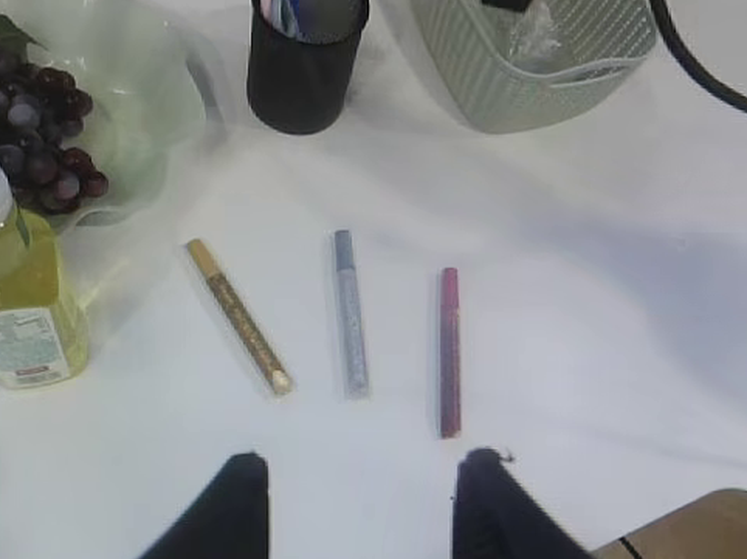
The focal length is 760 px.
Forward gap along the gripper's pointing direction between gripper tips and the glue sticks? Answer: ~39.8 cm
